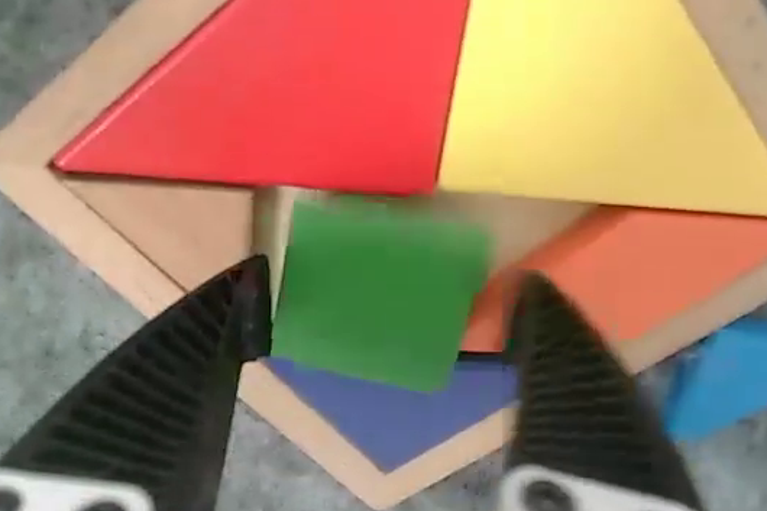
> Before I do anything, I need to know how wide the green square is.
Around 3.6 centimetres, I'd say.
> Need depth of the red triangle near (x=314, y=81) from the camera.
11.3 centimetres from the camera.
> Tell me the distance between the red triangle near (x=314, y=81) and the yellow triangle near (x=595, y=97).
roughly 4.9 centimetres
